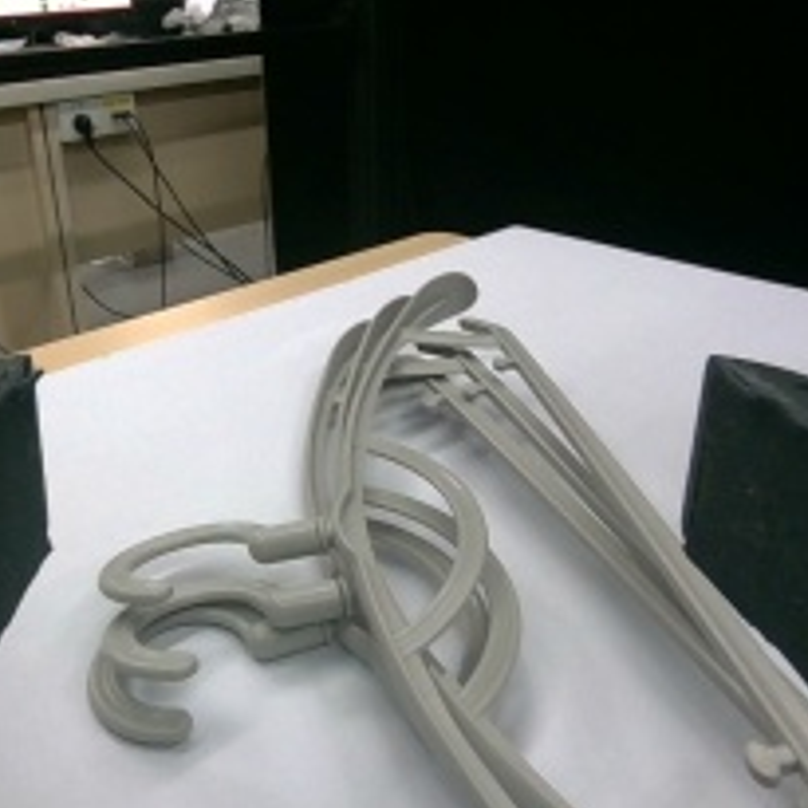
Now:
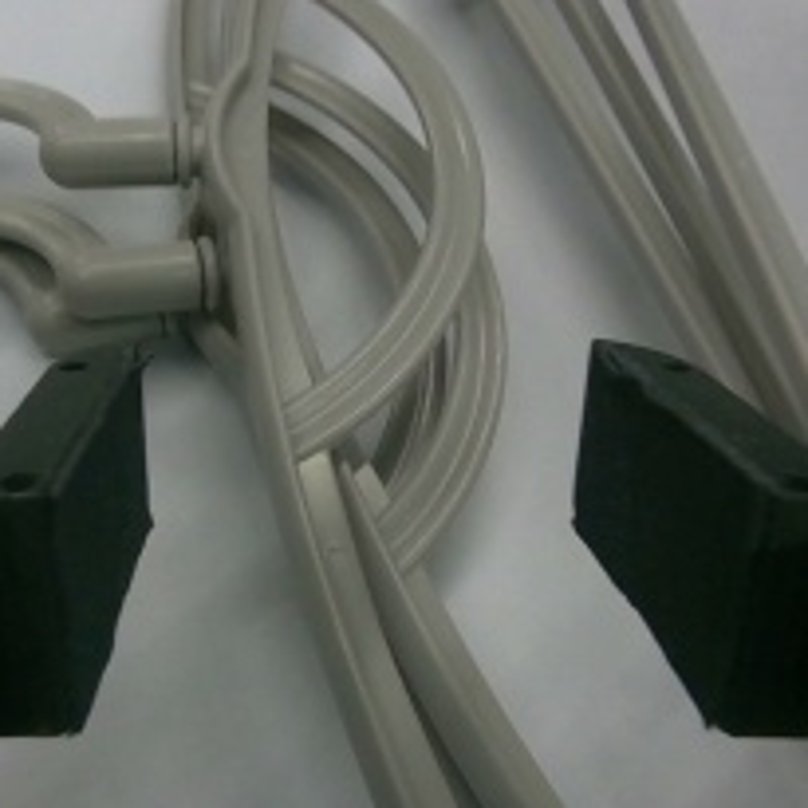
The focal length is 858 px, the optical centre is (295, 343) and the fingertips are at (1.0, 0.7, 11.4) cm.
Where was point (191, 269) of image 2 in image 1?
[335, 592]
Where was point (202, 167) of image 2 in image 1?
[334, 540]
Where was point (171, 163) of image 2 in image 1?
[316, 540]
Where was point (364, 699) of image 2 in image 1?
[469, 776]
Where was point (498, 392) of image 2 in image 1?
[517, 631]
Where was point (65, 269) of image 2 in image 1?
[267, 604]
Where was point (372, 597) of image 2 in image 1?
[461, 731]
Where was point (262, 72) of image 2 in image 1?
[359, 494]
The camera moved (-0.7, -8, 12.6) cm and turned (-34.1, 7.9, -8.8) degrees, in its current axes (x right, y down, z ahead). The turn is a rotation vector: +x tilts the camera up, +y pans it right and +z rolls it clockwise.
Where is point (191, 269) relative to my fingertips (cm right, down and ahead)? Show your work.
Same point in image 1: (335, 592)
Lens distortion: small
Without the rotation = (335, 592) rotated by (34.1, -7.9, 8.8) degrees = (215, 60)
Disparity in y = 60 - 269 = -209 px
Pixels from centre = 60 - 343 = -283 px
Depth = (focal length × move down - pixels from centre × move ahead) / disparity = (858 × (-8) - (-283) × 12.6) / (-209) = (-6864 - (-3565.8)) / (-209) = -3298.2 / (-209) = 15.8 cm
Right of the camera = (x - centre x) × depth / focal length = (191 - 295) × 15.8 / 858 = -1.9 cm
Down from the camera = (y - centre y) × depth / focal length = (269 - 343) × 15.8 / 858 = -1.4 cm
From the fingertips = (right, down, depth) - fingertips = (-1.9, -1.4, 15.8) - (1.0, 0.7, 11.4) = (-2.9, -2.1, 4.4) cm
Between the fingers? no
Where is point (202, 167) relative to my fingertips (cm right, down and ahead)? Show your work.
Same point in image 1: (334, 540)
Lens distortion: small
Without the rotation = (334, 540) rotated by (34.1, -7.9, 8.8) degrees = (221, 6)
Disparity in y = 6 - 167 = -161 px
Pixels from centre = 6 - 343 = -337 px
Depth = (focal length × move down - pixels from centre × move ahead) / disparity = (858 × (-8) - (-337) × 12.6) / (-161) = (-6864 - (-4246.2)) / (-161) = -2617.8 / (-161) = 16.3 cm
Right of the camera = (x - centre x) × depth / focal length = (202 - 295) × 16.3 / 858 = -1.8 cm
Down from the camera = (y - centre y) × depth / focal length = (167 - 343) × 16.3 / 858 = -3.3 cm
From the fingertips = (right, down, depth) - fingertips = (-1.8, -3.3, 16.3) - (1.0, 0.7, 11.4) = (-2.8, -4.0, 4.9) cm
Between the fingers? no
